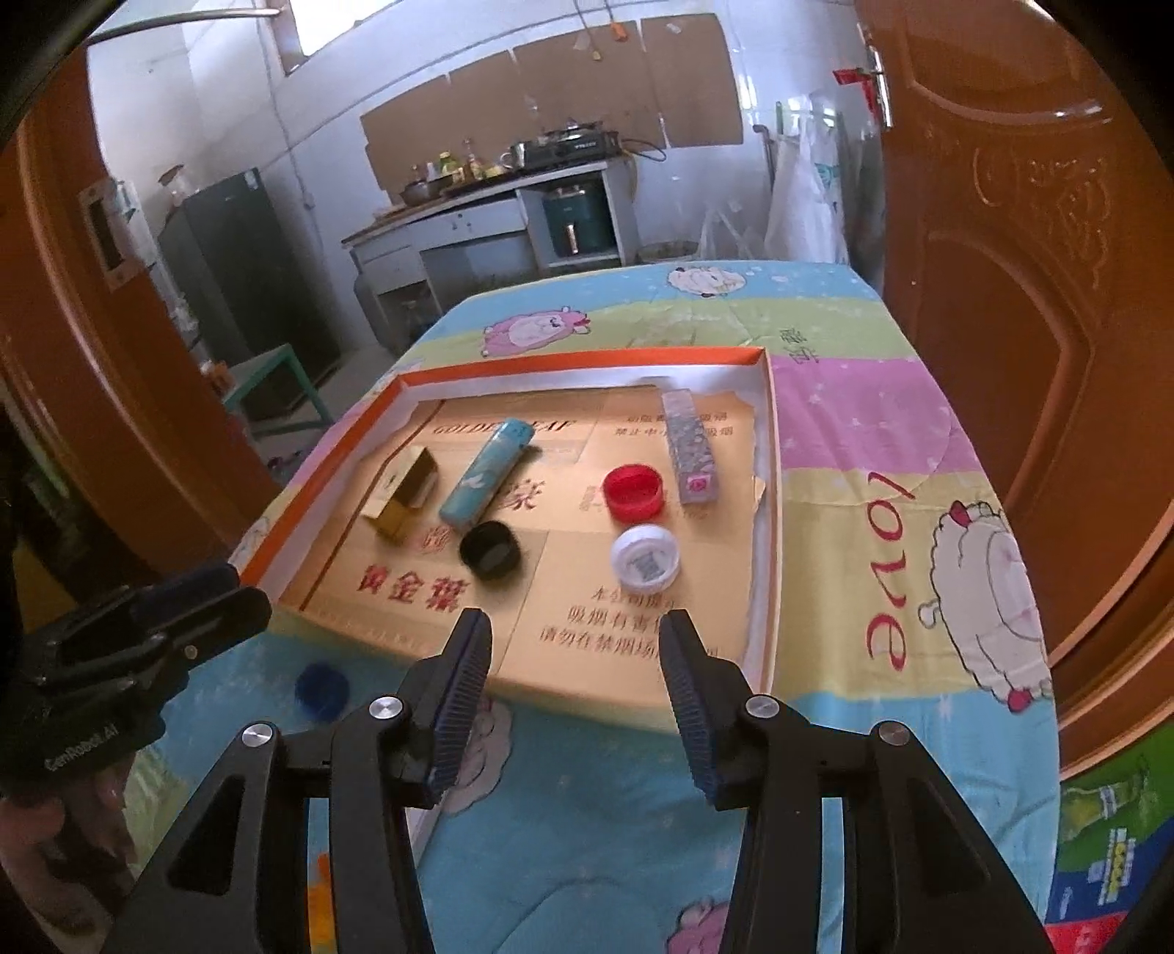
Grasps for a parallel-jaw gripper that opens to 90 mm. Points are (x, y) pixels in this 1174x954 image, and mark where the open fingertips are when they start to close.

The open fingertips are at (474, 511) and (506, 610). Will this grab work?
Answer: No

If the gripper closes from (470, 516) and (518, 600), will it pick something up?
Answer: No

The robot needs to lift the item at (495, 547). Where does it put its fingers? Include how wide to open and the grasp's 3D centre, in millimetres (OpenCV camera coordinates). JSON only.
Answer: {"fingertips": [[451, 580], [533, 527]], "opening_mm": 52, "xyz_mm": [-44, 27, 230]}

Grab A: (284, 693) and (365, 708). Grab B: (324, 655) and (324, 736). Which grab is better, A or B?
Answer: A

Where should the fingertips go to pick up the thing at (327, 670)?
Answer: [[291, 671], [360, 722]]

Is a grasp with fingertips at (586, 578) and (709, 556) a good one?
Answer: Yes

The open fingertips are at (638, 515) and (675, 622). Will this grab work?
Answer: No

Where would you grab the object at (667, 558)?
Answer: [[593, 578], [701, 554]]

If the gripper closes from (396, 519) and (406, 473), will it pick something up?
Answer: No

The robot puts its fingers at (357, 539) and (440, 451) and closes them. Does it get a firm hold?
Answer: Yes

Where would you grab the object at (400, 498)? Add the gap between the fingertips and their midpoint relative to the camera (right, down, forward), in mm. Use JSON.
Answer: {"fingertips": [[357, 542], [448, 451]], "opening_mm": 87, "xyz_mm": [-114, -5, 279]}

